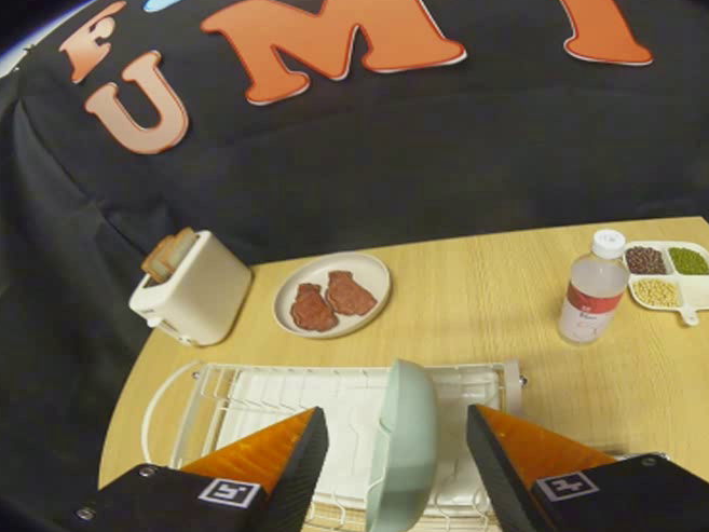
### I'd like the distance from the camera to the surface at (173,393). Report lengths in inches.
19.0

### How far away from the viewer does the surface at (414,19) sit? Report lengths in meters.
0.323

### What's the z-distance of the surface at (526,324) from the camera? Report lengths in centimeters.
35.4

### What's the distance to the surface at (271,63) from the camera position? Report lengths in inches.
15.6

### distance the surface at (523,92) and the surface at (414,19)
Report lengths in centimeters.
17.4

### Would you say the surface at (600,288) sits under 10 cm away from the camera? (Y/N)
N

